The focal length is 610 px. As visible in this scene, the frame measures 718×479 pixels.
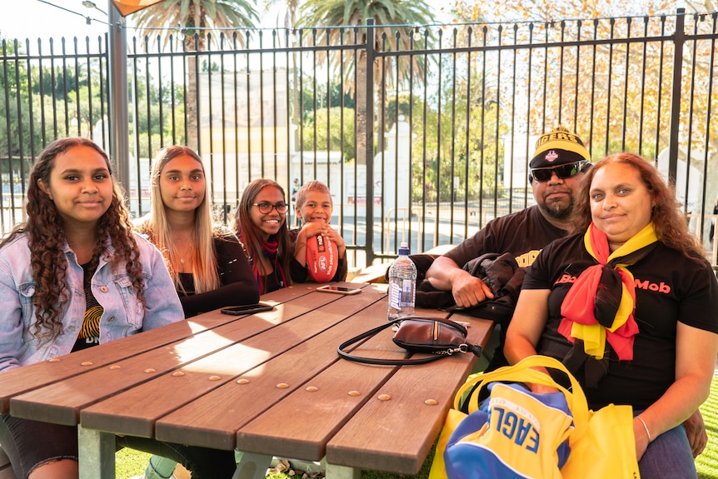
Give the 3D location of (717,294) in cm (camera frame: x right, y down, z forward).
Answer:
(129, 20, 220)

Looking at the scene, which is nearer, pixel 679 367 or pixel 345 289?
pixel 679 367

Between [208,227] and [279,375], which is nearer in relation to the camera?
[279,375]

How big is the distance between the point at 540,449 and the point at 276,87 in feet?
19.0

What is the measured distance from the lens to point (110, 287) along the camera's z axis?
2.54m

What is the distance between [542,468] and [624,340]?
89cm

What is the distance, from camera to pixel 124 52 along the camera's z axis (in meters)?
4.41

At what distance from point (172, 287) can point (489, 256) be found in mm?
1593

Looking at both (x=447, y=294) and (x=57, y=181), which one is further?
(x=447, y=294)

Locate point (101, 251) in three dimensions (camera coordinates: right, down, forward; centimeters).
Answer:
(-110, 5, 259)

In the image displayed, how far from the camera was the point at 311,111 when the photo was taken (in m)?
50.1

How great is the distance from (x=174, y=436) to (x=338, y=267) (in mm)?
2739

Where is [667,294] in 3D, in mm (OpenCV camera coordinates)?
(1117, 199, 2205)

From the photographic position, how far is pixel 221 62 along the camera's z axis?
6.28 m

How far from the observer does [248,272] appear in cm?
332

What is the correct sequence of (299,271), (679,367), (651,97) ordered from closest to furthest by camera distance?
1. (679,367)
2. (299,271)
3. (651,97)

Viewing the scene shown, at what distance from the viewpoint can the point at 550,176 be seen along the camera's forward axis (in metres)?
3.27

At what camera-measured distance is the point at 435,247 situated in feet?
17.4

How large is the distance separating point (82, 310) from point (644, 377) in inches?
85.6

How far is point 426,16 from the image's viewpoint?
23156mm

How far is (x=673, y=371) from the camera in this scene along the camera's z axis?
2.22 m

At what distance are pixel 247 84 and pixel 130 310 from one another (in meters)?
4.50

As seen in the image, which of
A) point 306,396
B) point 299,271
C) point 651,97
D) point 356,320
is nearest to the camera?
point 306,396
